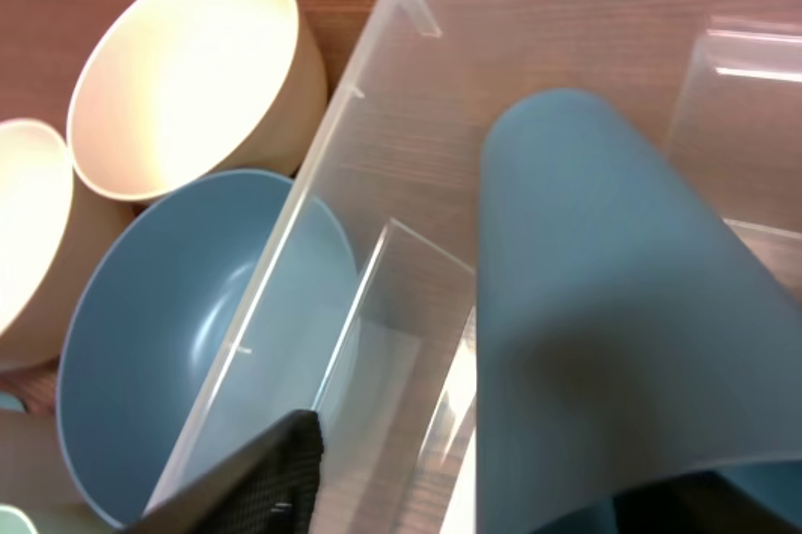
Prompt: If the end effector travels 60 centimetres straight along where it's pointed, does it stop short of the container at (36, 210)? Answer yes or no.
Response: no

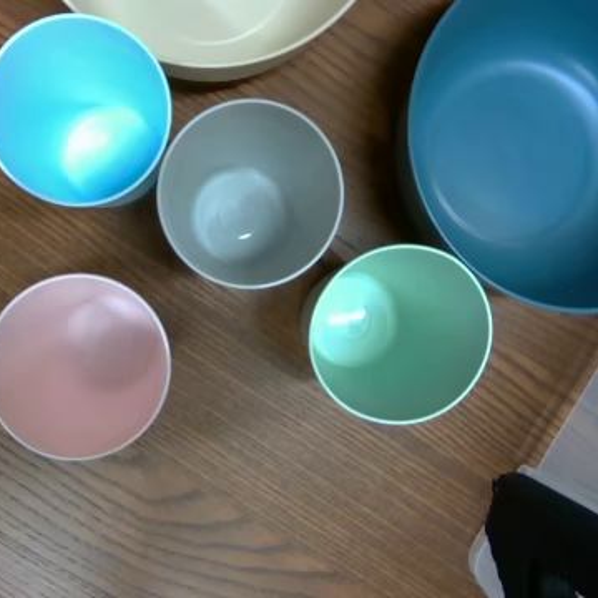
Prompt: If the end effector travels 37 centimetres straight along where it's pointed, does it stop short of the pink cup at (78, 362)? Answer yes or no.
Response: no

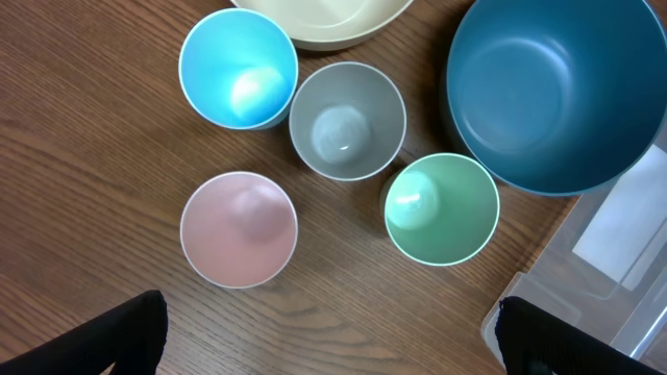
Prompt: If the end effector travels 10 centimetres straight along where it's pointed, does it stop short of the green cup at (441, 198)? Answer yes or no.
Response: yes

